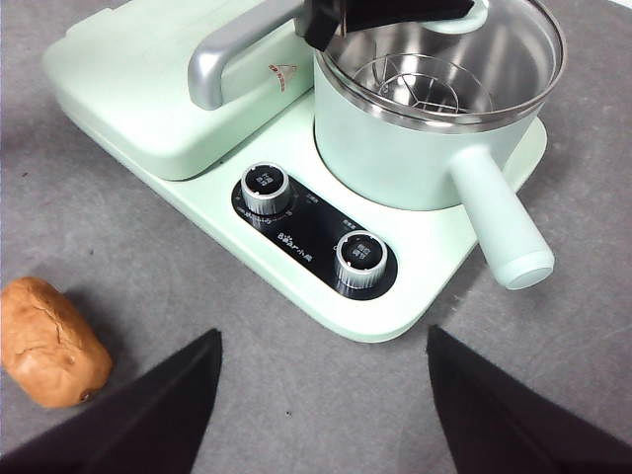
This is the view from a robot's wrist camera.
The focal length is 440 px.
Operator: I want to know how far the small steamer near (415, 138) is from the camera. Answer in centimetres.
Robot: 26.3 cm.
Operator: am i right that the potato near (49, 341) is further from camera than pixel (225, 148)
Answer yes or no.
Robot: No.
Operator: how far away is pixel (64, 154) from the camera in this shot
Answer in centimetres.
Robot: 41.7 cm.
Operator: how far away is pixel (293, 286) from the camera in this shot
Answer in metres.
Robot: 0.292 m.
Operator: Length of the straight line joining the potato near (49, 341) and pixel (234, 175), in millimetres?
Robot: 162 mm.
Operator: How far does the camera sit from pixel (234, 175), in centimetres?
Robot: 33.7 cm.
